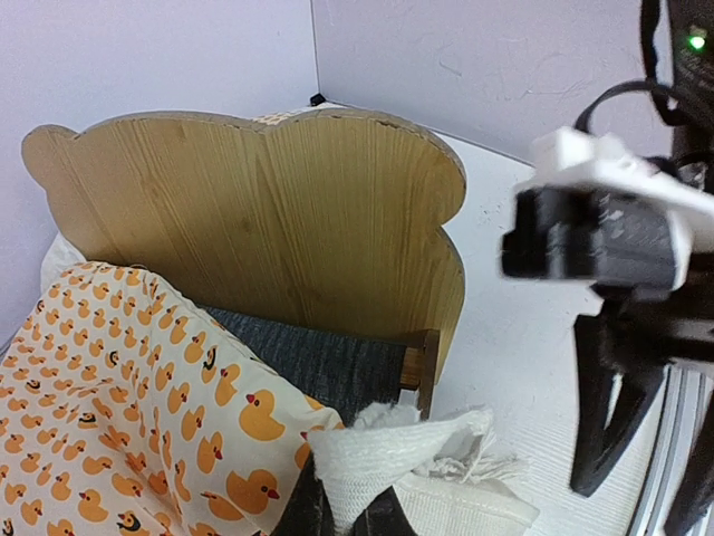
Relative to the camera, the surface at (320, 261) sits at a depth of 9.7 inches.
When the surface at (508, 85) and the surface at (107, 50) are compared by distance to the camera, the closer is the surface at (107, 50).
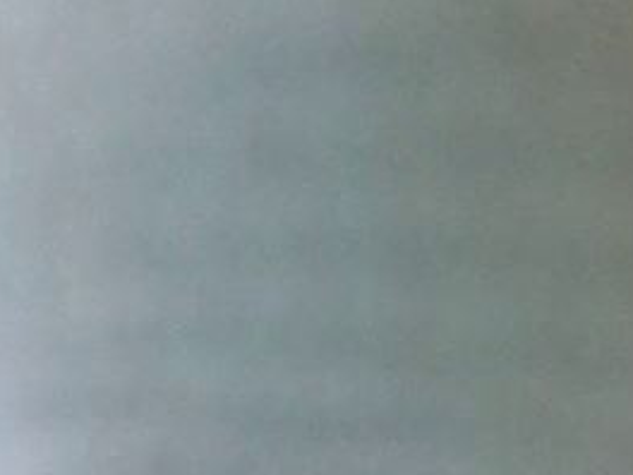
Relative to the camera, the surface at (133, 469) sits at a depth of 5.8 inches.
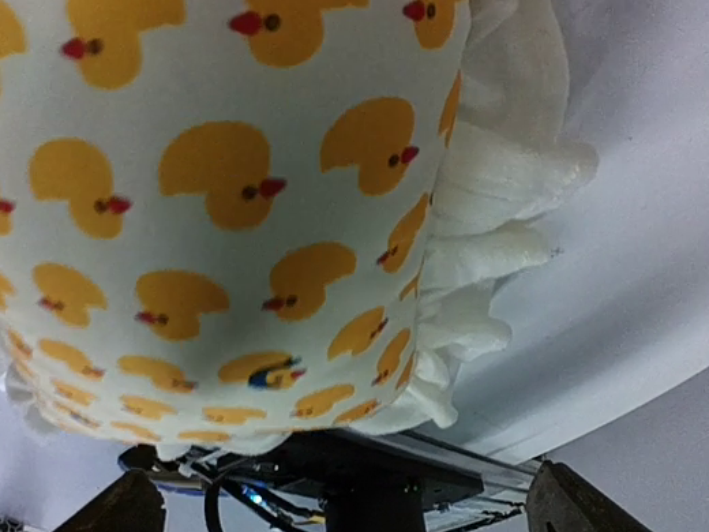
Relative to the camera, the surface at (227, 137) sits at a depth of 2.4 inches.
